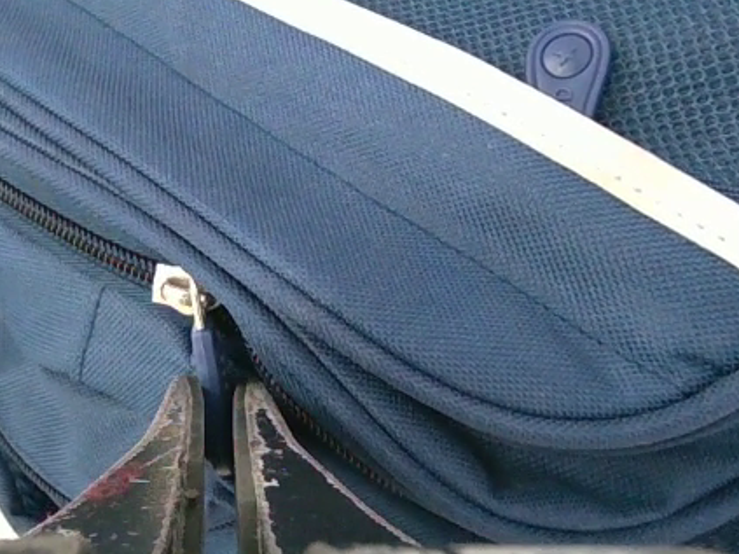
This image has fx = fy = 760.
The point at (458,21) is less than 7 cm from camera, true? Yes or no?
no
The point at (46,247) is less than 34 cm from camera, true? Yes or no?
yes
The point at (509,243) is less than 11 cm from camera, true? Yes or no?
no
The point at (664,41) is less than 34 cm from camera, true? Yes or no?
yes
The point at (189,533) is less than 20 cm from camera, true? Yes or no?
yes
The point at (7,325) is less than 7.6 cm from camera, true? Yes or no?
no
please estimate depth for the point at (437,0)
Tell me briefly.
15.4 cm, roughly.
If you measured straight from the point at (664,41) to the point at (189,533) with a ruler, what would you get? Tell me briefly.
Looks like 11.8 cm.
